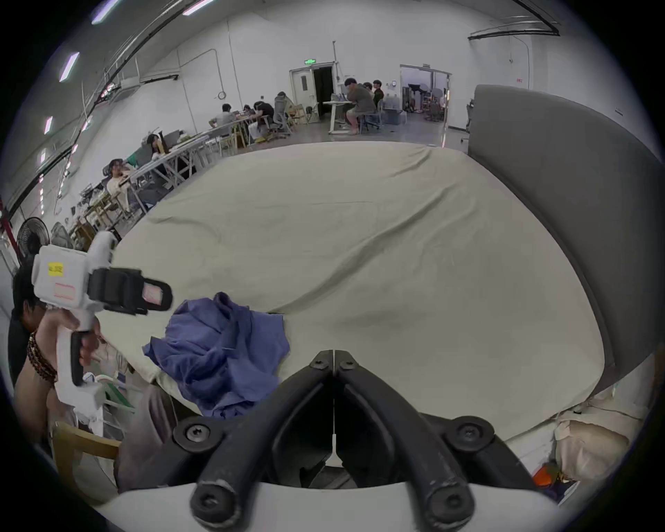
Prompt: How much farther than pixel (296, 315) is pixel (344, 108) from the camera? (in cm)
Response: 299.4cm

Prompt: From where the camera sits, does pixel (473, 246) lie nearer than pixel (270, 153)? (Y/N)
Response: Y

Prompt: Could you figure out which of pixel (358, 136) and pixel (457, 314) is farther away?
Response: pixel (358, 136)

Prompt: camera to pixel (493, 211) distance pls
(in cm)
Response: 49.5cm

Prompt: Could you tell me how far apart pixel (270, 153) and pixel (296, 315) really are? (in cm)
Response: 118.7cm

